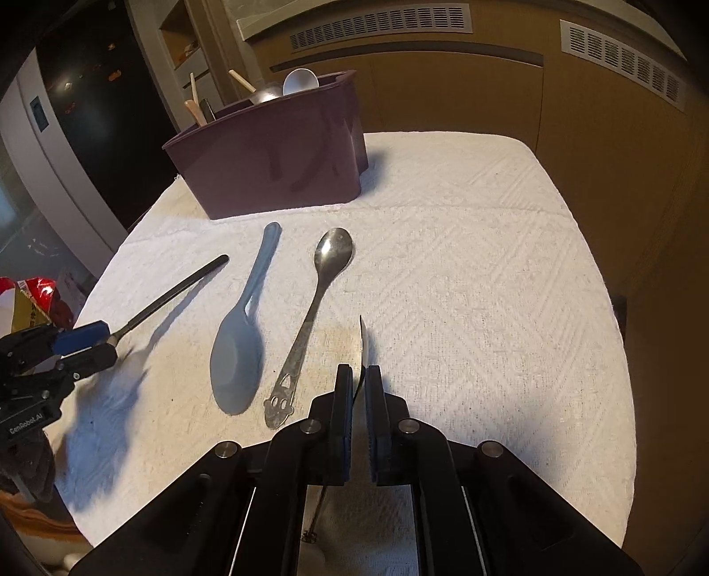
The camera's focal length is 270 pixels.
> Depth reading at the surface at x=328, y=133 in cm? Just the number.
17.4
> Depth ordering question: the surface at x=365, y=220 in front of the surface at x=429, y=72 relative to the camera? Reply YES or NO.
YES
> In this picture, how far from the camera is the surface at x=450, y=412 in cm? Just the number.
11.8
